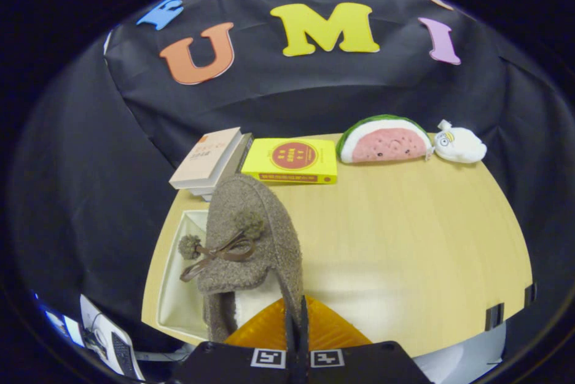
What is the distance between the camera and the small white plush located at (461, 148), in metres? 0.460
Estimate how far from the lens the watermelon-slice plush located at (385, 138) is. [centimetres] 49.8
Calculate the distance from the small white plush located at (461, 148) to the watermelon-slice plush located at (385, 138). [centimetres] 28.4
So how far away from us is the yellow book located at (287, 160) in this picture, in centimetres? 55.2
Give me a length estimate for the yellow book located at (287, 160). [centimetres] 26.5
